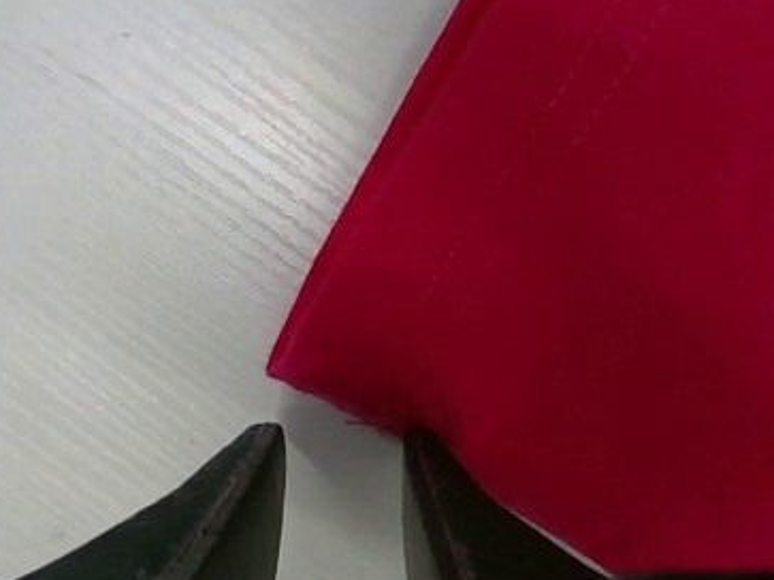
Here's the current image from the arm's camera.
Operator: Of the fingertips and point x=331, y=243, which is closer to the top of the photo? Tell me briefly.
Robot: Point x=331, y=243 is nearer the top of the photo than the fingertips.
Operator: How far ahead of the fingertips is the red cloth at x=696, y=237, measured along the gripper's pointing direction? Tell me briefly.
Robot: Estimated 15 mm.
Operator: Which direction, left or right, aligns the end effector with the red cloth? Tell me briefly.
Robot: Right, as far as I can tell.
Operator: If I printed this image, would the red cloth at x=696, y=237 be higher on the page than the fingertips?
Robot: Yes.
